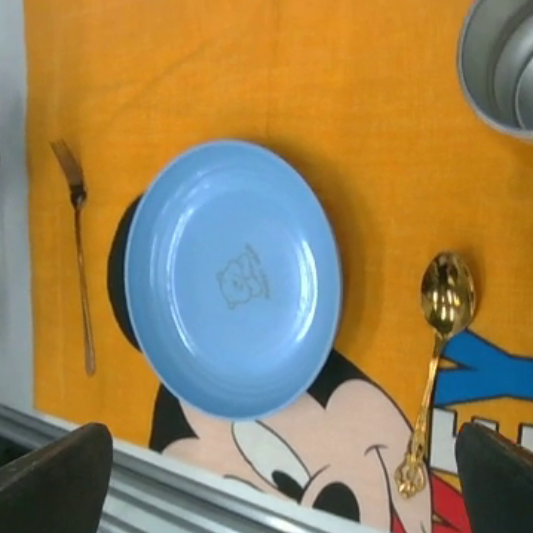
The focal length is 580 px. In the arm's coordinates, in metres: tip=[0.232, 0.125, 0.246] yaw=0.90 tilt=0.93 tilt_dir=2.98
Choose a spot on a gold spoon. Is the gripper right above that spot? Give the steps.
Gold spoon: pixel (447, 281)
Spot straight below the gripper: (497, 358)
Error right in the image ≈ -0.025 m
Error up in the image ≈ 0.045 m
Image right, in the arm's axes = (cos(yaw), sin(yaw)) = (cos(0.90), sin(0.90)) = (0.622, 0.783)
Image up, in the arm's axes = (-sin(yaw), cos(yaw)) = (-0.783, 0.622)
Move = error right * image right + error up * image up = -0.025 * (0.622, 0.783) + 0.045 * (-0.783, 0.622) = (-0.051, 0.008) m
New position = tip + move = (0.232, 0.125) + (-0.051, 0.008) = (0.181, 0.133) m
Distance to move = sqrt((-0.051)^2 + 0.008^2) = 0.052 m
Lined up (within 0.02 m)? 0.052 >= 0.02, so no
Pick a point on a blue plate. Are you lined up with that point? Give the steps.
Blue plate: pixel (232, 259)
Spot straight below the gripper: (497, 358)
Error right in the image ≈ -0.197 m
Error up in the image ≈ 0.063 m
Image right, in the arm's axes = (cos(yaw), sin(yaw)) = (cos(0.90), sin(0.90)) = (0.622, 0.783)
Image up, in the arm's axes = (-sin(yaw), cos(yaw)) = (-0.783, 0.622)
Move = error right * image right + error up * image up = -0.197 * (0.622, 0.783) + 0.063 * (-0.783, 0.622) = (-0.172, -0.115) m
New position = tip + move = (0.232, 0.125) + (-0.172, -0.115) = (0.060, 0.010) m
Distance to move = sqrt((-0.172)^2 + (-0.115)^2) = 0.207 m
Lined up (within 0.02 m)? 0.207 >= 0.02, so no
